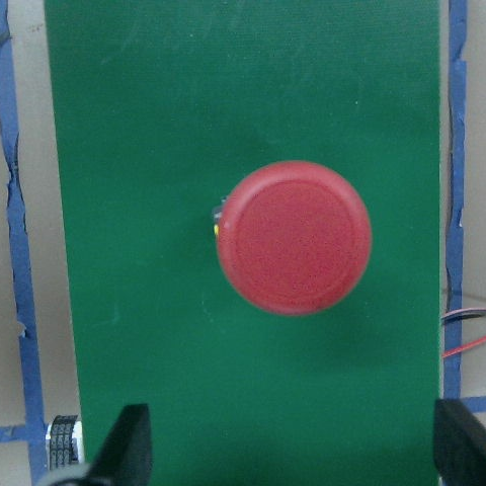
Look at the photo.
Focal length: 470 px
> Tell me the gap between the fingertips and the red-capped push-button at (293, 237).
~6 centimetres
